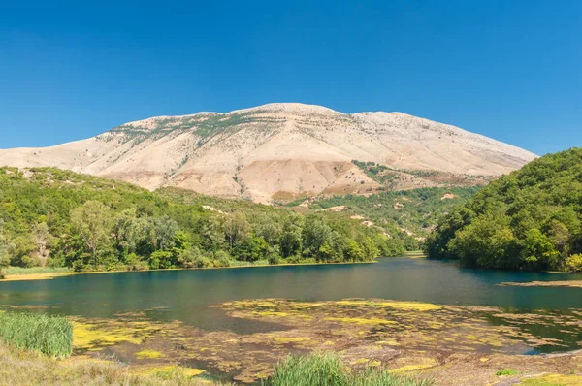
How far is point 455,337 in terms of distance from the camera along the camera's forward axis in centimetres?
2469

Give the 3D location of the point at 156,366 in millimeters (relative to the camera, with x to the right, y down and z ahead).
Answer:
(-5927, 7638, 19859)

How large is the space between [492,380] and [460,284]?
40.4 metres

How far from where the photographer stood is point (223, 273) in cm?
7750

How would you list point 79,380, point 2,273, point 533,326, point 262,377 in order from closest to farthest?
point 79,380 → point 262,377 → point 533,326 → point 2,273

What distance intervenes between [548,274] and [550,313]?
3744cm

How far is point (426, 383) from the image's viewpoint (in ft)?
41.7

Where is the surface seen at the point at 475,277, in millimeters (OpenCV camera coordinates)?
(25963, 11925, 63250)

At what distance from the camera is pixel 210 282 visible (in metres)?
61.2

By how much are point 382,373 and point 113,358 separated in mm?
13877

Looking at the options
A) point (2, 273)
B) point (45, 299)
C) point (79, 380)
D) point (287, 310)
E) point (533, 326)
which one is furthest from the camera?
point (2, 273)

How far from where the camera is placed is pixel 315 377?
532 inches

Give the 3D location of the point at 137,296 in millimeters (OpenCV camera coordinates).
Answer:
(-15860, 10657, 46438)

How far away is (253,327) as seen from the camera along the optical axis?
2889 centimetres

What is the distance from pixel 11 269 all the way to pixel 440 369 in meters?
77.5

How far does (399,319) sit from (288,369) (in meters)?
18.5

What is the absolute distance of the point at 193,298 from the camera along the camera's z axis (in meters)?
44.3

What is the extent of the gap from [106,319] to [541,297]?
120 feet

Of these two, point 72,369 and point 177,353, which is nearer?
point 72,369

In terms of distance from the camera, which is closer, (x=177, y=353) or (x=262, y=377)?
(x=262, y=377)

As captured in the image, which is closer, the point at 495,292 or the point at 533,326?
the point at 533,326

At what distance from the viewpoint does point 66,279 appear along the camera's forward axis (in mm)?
67125

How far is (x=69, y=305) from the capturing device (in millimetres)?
39188
